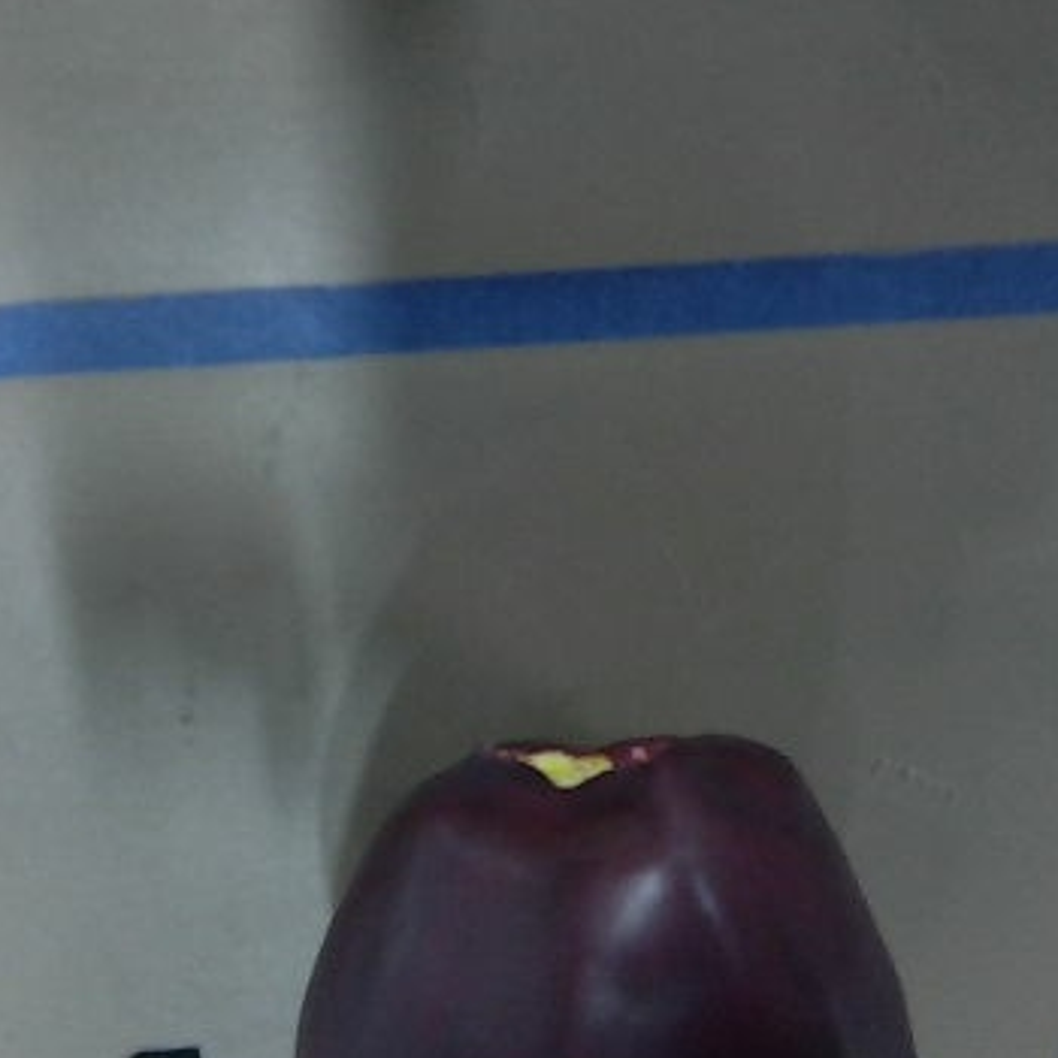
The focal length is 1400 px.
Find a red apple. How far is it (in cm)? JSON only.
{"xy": [606, 1056], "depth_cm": 16.0}
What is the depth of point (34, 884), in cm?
19.5
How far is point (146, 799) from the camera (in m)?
0.193
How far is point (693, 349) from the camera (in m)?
0.182
